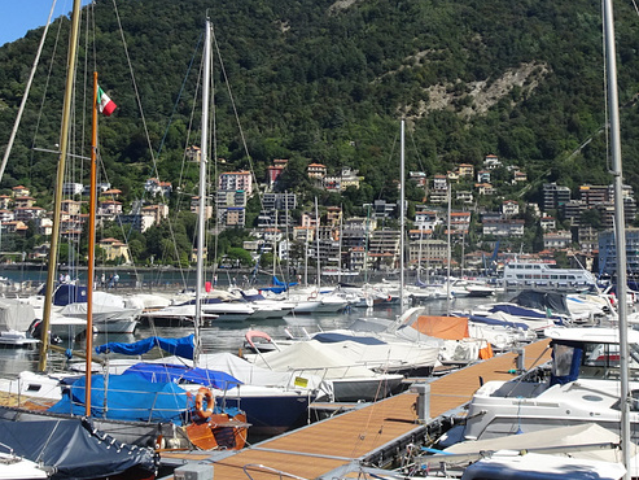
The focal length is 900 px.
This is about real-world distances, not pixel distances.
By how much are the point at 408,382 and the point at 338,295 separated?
41.9 metres

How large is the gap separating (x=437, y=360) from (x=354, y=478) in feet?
46.9

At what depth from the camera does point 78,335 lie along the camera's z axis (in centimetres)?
4082

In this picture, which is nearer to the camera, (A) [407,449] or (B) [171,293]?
(A) [407,449]

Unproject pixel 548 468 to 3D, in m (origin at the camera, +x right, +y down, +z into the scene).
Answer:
(2.01, 1.99, 7.93)

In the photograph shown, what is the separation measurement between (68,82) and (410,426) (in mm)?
9027

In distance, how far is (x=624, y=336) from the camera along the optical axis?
1113 cm

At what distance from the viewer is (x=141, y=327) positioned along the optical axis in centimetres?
4801

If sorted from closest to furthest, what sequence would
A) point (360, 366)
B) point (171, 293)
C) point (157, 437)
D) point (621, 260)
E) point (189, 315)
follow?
point (621, 260)
point (157, 437)
point (360, 366)
point (189, 315)
point (171, 293)

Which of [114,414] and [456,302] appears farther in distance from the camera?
[456,302]

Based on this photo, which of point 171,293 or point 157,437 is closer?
point 157,437

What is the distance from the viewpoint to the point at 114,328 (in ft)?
142

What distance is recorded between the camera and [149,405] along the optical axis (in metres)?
17.4

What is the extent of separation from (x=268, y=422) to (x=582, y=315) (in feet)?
87.8

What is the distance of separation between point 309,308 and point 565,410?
145 ft

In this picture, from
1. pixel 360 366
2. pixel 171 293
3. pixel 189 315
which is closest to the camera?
pixel 360 366

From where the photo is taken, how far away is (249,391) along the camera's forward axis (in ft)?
63.6

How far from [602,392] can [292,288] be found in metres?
54.7

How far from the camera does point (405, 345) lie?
88.2 feet

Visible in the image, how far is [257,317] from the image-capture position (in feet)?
185

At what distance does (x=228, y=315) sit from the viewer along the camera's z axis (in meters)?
56.5

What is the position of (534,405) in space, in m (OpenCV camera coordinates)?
(3.62, 2.77, 15.23)

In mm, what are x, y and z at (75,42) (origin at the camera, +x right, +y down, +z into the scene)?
(-4574, -3722, 17066)
